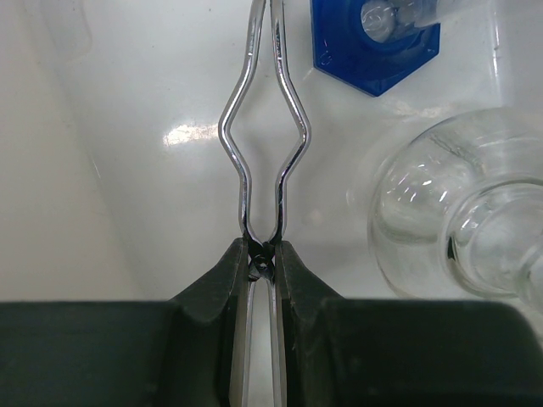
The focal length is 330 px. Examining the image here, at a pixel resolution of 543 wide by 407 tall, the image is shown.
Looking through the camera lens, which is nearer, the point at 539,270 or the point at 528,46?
the point at 539,270

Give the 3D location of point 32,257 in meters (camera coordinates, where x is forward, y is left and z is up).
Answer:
(0.167, 0.118, -0.025)

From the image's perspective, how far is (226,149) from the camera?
5.80 inches

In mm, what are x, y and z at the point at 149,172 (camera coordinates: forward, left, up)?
(155, 54, 16)

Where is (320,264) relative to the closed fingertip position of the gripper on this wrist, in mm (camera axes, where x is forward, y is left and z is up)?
(16, -29, -11)

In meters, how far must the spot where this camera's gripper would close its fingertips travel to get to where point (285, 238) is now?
0.017

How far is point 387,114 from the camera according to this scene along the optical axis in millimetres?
146

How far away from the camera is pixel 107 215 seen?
0.528 feet

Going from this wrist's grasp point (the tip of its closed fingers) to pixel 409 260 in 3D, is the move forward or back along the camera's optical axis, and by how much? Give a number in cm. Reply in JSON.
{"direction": "back", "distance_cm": 3.9}

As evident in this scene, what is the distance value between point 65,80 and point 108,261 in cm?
8.6

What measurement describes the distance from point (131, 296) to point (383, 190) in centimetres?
13.4

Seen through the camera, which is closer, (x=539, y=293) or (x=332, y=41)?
(x=539, y=293)

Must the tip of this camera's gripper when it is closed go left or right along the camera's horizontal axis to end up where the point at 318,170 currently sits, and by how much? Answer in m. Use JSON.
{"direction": "right", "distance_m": 0.026}

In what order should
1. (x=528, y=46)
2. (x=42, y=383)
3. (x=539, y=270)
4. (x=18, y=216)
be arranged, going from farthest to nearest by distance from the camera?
(x=18, y=216) > (x=528, y=46) > (x=539, y=270) > (x=42, y=383)

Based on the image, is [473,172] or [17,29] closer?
[473,172]

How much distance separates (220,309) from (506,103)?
14.9 cm

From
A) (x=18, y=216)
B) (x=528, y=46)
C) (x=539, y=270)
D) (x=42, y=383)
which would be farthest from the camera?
(x=18, y=216)

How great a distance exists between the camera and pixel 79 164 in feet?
0.506

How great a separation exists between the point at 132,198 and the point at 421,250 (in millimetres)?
126

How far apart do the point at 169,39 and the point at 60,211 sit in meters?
0.096

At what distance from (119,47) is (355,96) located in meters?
0.103

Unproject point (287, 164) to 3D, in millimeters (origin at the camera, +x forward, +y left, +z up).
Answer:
(148, -9, 19)

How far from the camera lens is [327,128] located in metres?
0.148

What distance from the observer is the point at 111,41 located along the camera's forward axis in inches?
5.49

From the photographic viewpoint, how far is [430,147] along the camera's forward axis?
0.107 metres

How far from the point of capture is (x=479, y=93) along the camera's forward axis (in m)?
0.143

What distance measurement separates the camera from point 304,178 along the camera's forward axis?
0.154m
